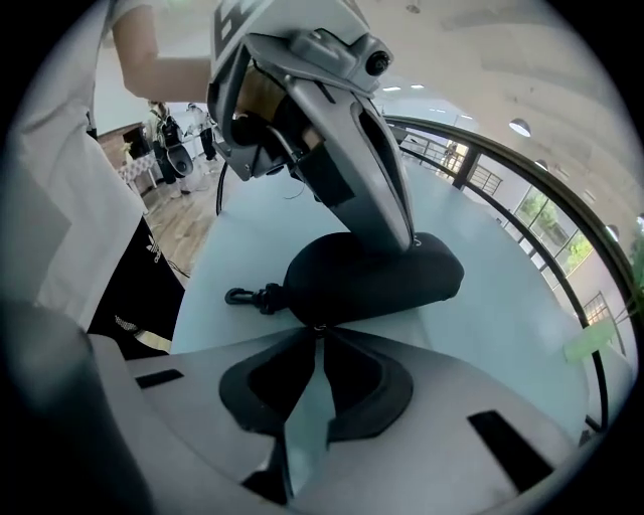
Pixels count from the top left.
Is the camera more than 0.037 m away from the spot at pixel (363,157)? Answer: yes
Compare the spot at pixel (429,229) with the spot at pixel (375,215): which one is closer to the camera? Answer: spot at pixel (375,215)
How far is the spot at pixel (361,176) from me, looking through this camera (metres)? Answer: 0.076
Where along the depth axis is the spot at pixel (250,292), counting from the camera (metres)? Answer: 0.127
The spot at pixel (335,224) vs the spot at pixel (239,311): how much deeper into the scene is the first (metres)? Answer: 0.096
